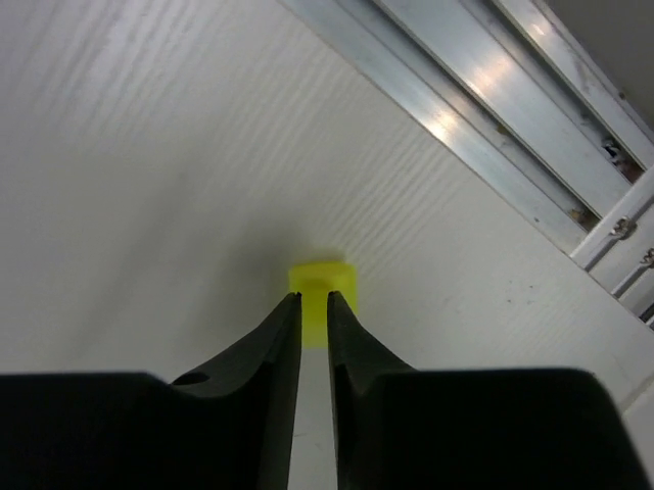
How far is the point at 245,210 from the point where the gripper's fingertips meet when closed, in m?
0.043

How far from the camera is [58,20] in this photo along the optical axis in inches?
4.86

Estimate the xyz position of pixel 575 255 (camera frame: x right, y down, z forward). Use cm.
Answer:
(12.4, 0.4, 20.1)

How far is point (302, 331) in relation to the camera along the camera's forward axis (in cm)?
16.5

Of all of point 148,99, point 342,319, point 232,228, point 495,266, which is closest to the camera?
point 342,319

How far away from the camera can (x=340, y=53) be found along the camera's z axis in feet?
0.452

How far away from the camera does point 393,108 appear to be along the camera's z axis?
147mm

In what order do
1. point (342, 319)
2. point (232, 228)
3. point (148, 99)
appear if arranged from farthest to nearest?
1. point (232, 228)
2. point (148, 99)
3. point (342, 319)

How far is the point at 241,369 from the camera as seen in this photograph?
79 millimetres

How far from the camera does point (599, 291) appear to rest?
0.639 ft

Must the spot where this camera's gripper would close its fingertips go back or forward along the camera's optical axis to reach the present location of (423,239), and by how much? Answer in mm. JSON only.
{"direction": "forward", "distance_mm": 19}

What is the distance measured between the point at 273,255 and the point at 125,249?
5.6 cm

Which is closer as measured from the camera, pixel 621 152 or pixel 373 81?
pixel 373 81

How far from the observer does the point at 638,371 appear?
0.224 meters

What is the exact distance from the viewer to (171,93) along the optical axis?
13.6 centimetres

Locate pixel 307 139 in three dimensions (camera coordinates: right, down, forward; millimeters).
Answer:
(-8, -39, 146)

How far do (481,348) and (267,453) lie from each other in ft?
0.509

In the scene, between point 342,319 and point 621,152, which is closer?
point 342,319

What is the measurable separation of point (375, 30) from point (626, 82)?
118 millimetres

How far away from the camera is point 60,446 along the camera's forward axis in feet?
0.099

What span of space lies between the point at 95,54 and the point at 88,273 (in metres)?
0.078

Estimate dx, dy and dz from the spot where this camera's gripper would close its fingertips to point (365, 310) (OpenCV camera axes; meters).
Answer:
(0.021, 0.008, 0.029)

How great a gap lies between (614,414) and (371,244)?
0.443 feet

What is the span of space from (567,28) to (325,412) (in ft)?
0.661

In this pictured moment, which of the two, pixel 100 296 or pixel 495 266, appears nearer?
pixel 100 296

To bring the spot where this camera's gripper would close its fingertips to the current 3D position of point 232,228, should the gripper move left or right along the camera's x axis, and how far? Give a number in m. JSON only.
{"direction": "left", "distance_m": 0.032}

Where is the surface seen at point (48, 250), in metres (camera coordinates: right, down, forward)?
(-0.104, 0.001, 0.148)
